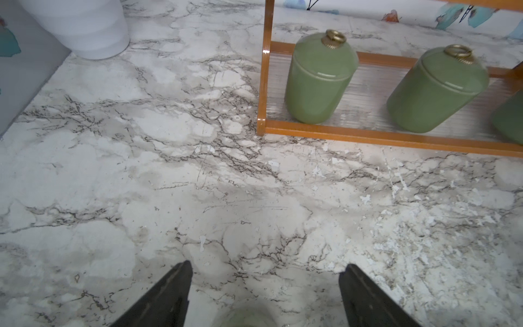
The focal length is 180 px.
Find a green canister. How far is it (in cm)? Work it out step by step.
Location: (447, 77)
Edge pixels: (415, 63), (454, 113)
Size in pixels = sqrt((454 - 415)^2 + (113 - 63)^2) = 63 px
Physical size: about 7.5 cm
Depth = focal length * physical size / size in pixels = 180 * 7.5 / 63 = 21.4 cm
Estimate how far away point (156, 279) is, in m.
0.18
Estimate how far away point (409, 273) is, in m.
0.20
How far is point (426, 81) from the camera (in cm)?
21.3
